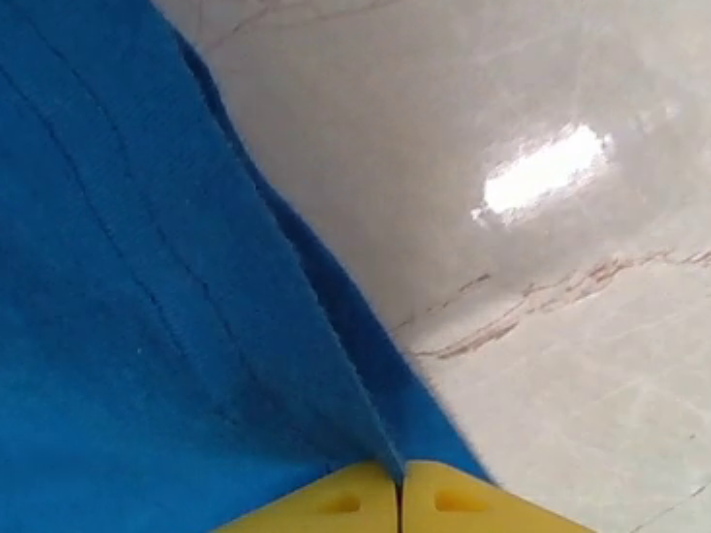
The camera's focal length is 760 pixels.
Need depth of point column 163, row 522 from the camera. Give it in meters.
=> 0.11 meters
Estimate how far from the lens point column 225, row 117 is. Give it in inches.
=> 4 inches
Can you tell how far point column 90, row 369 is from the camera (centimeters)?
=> 10 centimeters
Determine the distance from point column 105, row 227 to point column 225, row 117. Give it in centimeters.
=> 2 centimeters
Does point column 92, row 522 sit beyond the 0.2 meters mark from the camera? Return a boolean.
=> false
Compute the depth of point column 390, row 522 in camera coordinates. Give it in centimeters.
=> 8 centimeters
